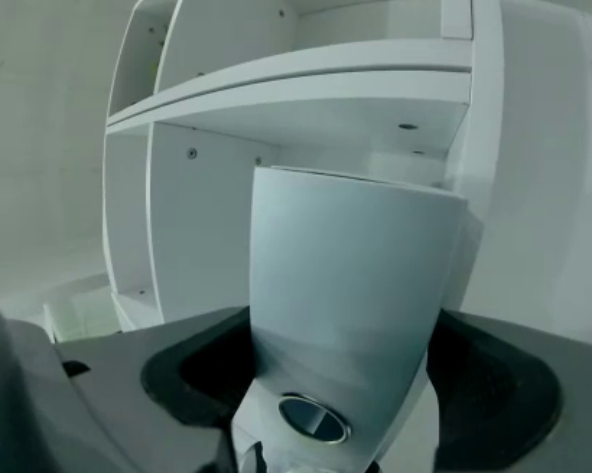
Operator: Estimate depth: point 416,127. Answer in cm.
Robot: 12.5 cm
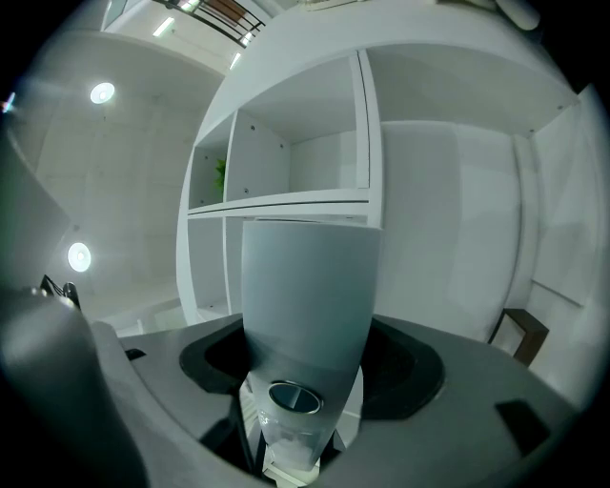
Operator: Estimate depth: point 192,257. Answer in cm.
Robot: 49.4 cm
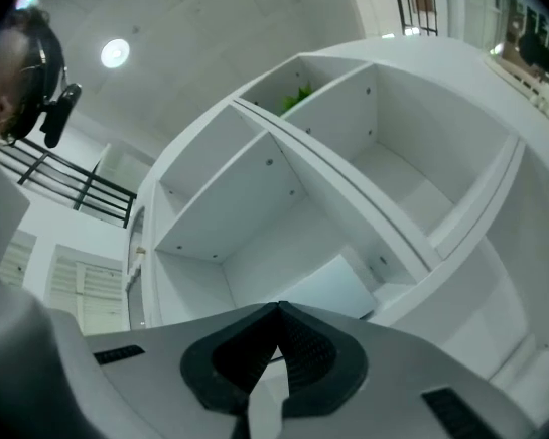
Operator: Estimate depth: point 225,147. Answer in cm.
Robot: 52.7 cm
